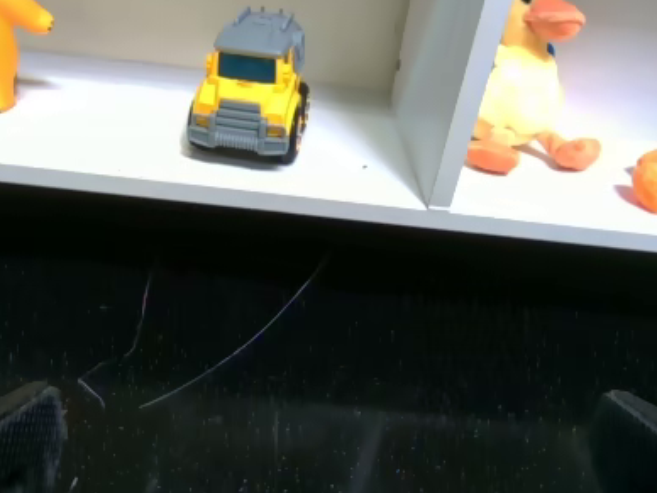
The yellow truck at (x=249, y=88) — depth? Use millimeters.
300
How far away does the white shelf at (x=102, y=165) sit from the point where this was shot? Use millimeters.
290
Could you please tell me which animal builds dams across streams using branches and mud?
The beaver
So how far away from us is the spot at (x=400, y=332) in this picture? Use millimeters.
360
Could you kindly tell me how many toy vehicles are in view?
One
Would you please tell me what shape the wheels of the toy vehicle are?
Round
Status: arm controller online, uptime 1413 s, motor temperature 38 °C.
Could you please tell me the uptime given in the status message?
The uptime is 1413 s.
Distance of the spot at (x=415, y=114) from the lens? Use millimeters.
364
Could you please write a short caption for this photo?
Colourful toys sit on a white shelf above a dark, scratched surface.
